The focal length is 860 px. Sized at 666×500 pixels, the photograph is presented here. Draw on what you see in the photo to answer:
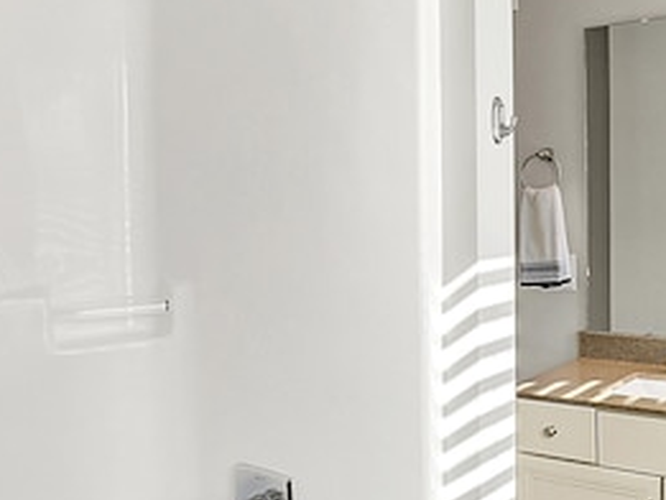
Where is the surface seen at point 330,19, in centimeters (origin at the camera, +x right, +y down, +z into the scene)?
(0, -42, 156)

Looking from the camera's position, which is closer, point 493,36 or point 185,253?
point 493,36

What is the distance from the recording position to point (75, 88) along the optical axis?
1891 millimetres

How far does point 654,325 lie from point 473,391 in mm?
1876

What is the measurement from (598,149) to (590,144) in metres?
0.04

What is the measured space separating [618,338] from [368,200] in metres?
2.02

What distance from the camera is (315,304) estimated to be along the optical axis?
1.64 meters

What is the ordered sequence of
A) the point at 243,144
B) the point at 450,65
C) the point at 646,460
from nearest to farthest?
the point at 450,65 < the point at 243,144 < the point at 646,460

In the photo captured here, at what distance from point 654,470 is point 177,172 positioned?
166 centimetres

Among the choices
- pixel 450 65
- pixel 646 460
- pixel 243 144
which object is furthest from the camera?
pixel 646 460

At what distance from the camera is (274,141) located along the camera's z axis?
5.53ft

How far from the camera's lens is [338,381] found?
1610 millimetres

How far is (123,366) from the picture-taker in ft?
6.43

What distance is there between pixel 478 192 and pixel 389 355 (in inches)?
12.9

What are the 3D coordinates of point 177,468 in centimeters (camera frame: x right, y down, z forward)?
(-33, 47, 197)

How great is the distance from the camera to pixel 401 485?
1517 millimetres

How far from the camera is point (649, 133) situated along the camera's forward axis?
309 cm

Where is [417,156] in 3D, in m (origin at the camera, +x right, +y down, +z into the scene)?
(0.15, -0.16, 1.45)

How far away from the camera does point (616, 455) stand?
8.54ft

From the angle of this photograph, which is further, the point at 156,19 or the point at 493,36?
the point at 156,19

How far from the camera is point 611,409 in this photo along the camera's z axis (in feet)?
8.60

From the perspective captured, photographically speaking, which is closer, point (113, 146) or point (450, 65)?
point (450, 65)

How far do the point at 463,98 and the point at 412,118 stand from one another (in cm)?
10
